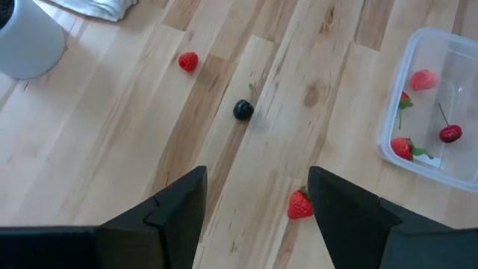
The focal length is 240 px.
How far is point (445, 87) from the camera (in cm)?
32.6
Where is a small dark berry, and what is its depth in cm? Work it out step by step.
Position in the image: (243, 112)
Edge pixels: (237, 119), (248, 103)
Size in the image = √((248 - 237)² + (119 - 103)²) = 19 px
Physical size ≈ 2.4 cm
Distance from the camera = focal length · physical size / size in the image = 240 · 2.4 / 19 = 30.3 cm
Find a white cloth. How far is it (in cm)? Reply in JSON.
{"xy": [108, 10], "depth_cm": 32.7}
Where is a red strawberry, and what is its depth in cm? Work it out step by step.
Position in the image: (299, 210)
Edge pixels: (294, 191), (301, 217)
Size in the image = √((301 - 294)² + (217 - 191)²) = 27 px
Physical size ≈ 2.9 cm
Distance from the camera = focal length · physical size / size in the image = 240 · 2.9 / 27 = 25.8 cm
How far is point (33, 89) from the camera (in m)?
0.324
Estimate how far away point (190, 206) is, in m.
0.078
